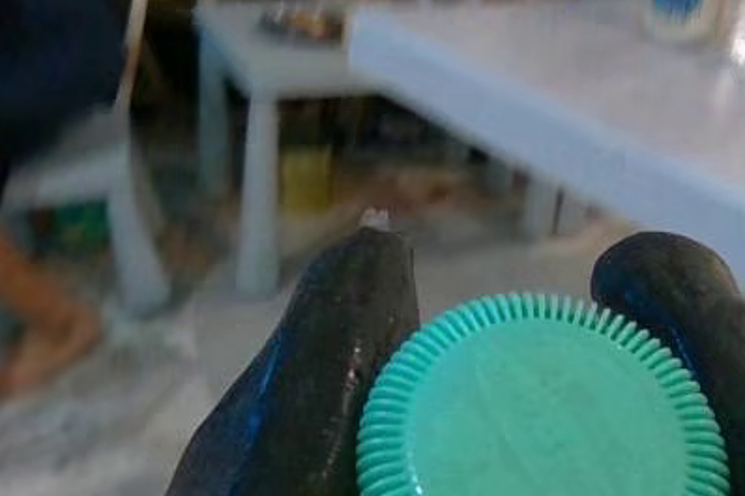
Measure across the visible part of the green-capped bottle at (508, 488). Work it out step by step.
Physical size ~ 3.0 cm
Endpoints: (360, 488), (727, 488)
Size in the image = 727 - 360 = 367 px
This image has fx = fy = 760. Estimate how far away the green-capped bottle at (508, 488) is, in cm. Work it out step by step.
Depth = focal length * physical size / size in the image = 760 * 3.0 / 367 = 6.2 cm
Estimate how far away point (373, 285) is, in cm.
8.0
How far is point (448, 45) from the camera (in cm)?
47.2
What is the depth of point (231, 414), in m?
0.066
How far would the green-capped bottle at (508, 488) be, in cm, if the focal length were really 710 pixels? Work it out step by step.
Depth = focal length * physical size / size in the image = 710 * 3.0 / 367 = 5.8 cm
